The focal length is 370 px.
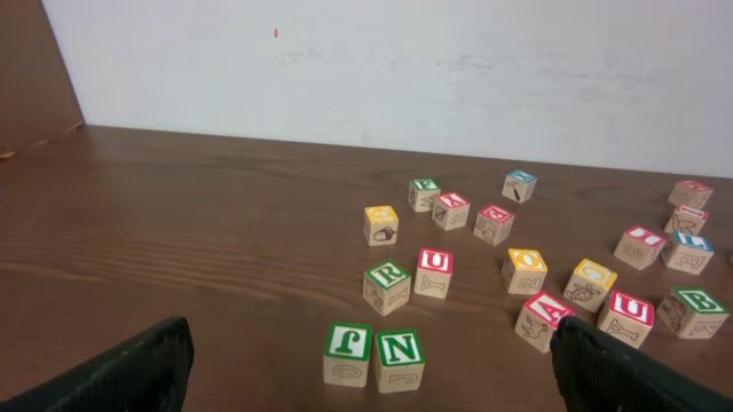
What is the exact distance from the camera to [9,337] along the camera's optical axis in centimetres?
27.4

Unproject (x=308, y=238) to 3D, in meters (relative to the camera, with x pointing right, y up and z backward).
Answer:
(-0.065, -0.034, -0.398)

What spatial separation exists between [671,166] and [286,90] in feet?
2.070

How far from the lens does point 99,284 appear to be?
0.324 meters

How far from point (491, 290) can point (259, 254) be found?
0.745ft

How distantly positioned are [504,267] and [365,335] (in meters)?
0.169

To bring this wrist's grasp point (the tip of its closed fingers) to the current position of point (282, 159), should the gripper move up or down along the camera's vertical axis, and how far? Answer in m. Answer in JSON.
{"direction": "up", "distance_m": 0.104}

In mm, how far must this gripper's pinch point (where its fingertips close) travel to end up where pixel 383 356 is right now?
164

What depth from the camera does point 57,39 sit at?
1.849 ft

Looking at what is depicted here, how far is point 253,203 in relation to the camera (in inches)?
17.80

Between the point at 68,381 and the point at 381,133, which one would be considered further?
the point at 381,133

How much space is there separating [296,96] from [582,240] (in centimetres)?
44.5

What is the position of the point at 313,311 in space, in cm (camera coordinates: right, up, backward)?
(-4.7, -8.9, -31.3)

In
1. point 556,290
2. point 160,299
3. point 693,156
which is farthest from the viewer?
point 693,156

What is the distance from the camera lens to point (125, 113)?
0.617m

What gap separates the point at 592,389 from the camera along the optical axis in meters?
0.075

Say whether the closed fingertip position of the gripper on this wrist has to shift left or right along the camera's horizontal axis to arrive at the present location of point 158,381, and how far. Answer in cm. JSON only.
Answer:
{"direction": "left", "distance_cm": 4.6}

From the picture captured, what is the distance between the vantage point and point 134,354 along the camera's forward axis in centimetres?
7.4

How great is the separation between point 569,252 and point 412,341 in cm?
24.2

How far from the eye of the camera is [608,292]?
319 millimetres

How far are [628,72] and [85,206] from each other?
0.734 metres

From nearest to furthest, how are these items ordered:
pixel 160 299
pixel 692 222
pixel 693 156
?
pixel 160 299 < pixel 692 222 < pixel 693 156

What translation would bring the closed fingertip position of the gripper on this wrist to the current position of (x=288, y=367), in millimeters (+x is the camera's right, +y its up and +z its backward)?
(-58, -83, -171)

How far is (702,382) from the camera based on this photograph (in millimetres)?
275

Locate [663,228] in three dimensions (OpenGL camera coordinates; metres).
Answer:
(0.365, -0.027, -0.456)

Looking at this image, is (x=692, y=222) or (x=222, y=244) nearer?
(x=222, y=244)

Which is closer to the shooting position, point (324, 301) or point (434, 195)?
point (324, 301)
